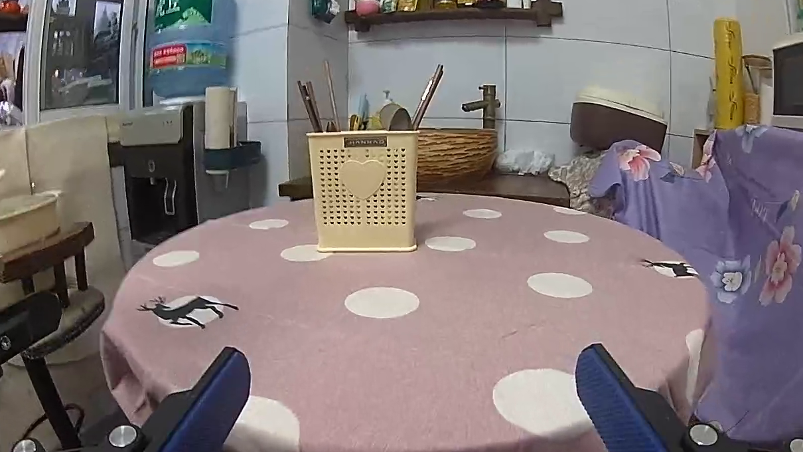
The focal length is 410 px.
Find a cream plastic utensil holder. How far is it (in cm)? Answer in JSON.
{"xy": [362, 170], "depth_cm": 49.7}
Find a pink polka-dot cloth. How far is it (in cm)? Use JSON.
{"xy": [413, 399], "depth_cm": 23.9}
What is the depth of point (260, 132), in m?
1.172
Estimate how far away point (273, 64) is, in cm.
110.3
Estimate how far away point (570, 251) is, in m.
0.519
